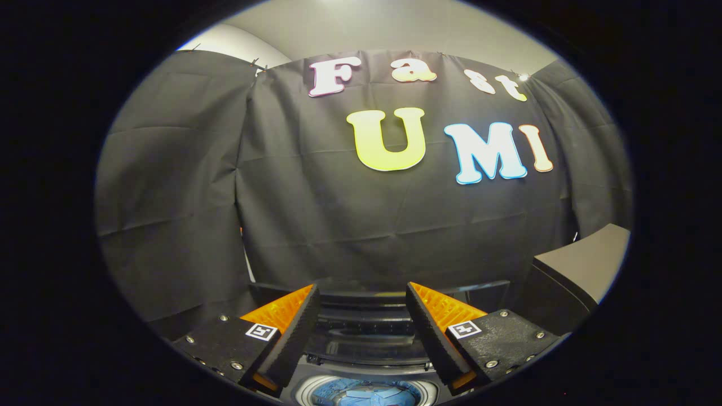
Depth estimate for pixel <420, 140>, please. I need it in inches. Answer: 28 in
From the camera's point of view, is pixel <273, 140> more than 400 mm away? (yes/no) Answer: yes
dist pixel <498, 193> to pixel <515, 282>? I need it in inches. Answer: 21 in
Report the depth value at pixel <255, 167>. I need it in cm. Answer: 63 cm
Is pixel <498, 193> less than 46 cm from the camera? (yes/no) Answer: no
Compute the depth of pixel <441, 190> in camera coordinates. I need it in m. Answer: 0.69 m
